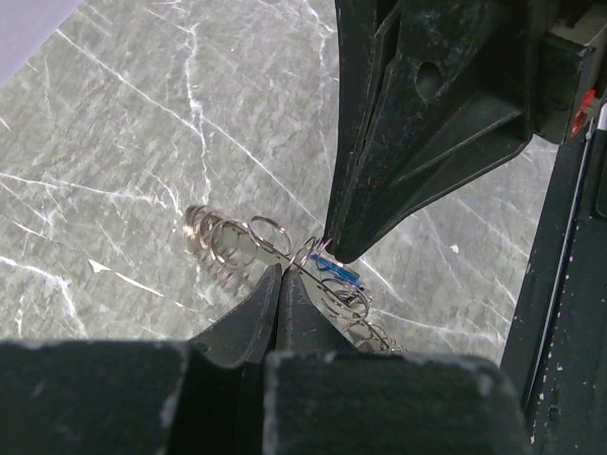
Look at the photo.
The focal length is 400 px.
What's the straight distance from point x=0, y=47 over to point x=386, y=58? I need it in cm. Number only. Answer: 64.3
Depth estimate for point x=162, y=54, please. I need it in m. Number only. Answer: 0.553
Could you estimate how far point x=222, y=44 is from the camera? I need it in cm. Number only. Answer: 55.4
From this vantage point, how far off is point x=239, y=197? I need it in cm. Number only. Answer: 45.6
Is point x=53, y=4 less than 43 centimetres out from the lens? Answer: No
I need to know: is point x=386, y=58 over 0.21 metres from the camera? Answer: No
